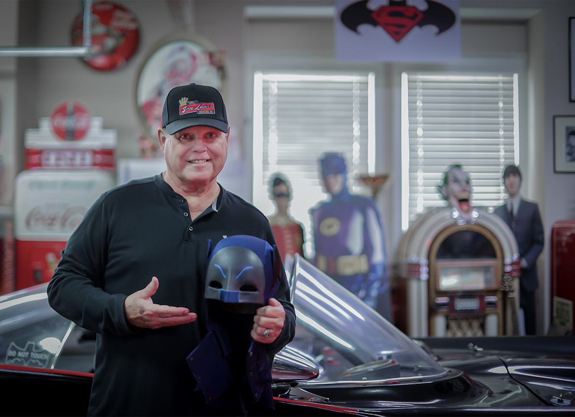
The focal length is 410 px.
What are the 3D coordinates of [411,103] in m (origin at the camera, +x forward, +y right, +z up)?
(3.98, 1.21, 1.02)

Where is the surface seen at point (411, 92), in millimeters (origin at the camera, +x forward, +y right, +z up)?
(3979, 1211, 1132)

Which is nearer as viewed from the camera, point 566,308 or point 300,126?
point 566,308

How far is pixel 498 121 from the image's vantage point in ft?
13.2

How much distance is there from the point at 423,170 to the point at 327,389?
10.0 ft

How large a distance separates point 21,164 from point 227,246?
3.30m

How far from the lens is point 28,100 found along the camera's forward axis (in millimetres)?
3512

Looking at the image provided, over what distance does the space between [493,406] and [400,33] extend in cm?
266

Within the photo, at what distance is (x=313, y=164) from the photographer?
3.88 meters

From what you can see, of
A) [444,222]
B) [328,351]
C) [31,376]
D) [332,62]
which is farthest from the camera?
[332,62]

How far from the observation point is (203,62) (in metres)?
3.34

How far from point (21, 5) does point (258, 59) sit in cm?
201

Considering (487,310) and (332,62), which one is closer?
(487,310)

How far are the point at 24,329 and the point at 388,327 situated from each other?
1291 millimetres

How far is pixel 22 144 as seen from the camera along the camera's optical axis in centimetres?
345

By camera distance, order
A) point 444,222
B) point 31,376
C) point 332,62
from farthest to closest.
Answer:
point 332,62 → point 444,222 → point 31,376

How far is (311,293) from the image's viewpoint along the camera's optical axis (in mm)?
1479

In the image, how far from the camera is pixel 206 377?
3.23 ft

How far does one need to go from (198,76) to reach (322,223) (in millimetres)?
1565

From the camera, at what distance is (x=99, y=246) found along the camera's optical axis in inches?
41.6

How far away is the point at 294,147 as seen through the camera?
388 cm

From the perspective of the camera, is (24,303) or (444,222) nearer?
(24,303)

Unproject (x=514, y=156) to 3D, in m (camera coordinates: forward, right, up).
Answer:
(4.00, 2.23, 0.51)
